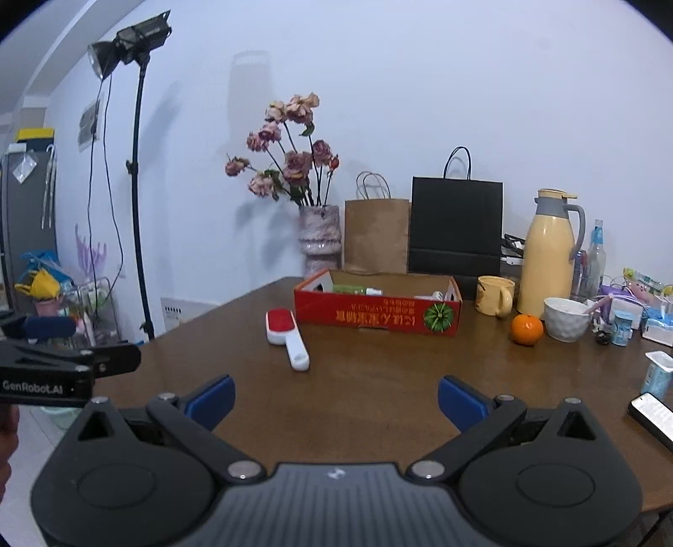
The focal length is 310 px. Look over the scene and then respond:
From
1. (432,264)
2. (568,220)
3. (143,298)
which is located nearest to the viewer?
(568,220)

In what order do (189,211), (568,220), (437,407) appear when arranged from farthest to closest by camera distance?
(189,211)
(568,220)
(437,407)

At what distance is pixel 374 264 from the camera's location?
91.6cm

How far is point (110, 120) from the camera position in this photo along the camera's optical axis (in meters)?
1.264

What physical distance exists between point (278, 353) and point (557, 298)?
1.973 ft

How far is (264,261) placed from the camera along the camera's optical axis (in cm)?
114.4

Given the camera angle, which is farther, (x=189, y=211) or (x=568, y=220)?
(x=189, y=211)

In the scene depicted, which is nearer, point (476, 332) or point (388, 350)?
point (388, 350)

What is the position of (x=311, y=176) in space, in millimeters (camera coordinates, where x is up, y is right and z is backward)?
(406, -85, -940)

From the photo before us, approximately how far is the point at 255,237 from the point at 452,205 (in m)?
0.715

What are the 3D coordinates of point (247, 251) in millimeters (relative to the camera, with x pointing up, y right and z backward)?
(202, -351, -1160)

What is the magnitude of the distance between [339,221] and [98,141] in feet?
5.821

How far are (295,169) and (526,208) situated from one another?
0.681 metres

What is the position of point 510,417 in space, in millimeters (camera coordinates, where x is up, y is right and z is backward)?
(-31, 47, -73)

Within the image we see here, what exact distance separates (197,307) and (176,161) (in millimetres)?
683

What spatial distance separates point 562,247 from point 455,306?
0.323m

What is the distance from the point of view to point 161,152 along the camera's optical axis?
1184mm

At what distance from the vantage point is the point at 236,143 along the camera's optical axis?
1044mm

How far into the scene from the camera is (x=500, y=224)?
727 mm

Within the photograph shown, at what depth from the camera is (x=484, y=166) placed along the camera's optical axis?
0.793 metres

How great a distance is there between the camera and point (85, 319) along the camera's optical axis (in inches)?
55.11

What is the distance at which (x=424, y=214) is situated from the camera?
2.621 ft
